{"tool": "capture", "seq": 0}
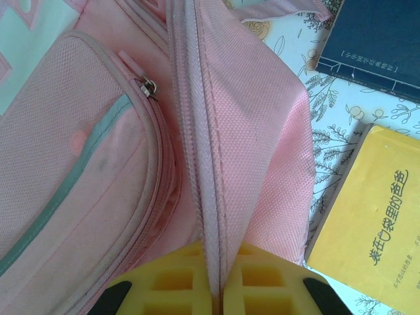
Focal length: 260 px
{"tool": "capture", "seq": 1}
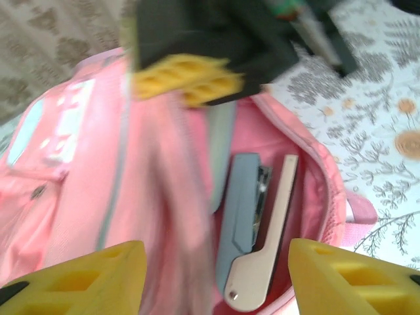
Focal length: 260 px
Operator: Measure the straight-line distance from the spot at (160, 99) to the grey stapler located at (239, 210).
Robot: roughly 5.9 inches
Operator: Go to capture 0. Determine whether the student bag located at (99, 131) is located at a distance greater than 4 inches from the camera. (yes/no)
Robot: yes
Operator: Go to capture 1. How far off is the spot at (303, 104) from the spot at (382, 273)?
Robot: roughly 12.6 inches
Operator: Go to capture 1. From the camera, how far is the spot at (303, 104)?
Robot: roughly 14.0 inches
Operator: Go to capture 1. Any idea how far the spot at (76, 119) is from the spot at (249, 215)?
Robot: roughly 8.7 inches
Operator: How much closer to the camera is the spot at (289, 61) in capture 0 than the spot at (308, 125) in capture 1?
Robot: 3.5 inches
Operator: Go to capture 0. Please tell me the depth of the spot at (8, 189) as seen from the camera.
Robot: roughly 6.0 inches
